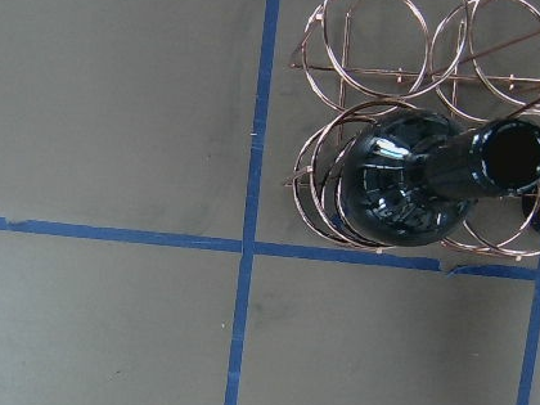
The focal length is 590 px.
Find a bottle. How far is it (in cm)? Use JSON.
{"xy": [413, 172], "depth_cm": 28.1}
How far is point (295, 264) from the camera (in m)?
0.470
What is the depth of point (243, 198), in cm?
46.4
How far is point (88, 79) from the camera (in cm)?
45.3
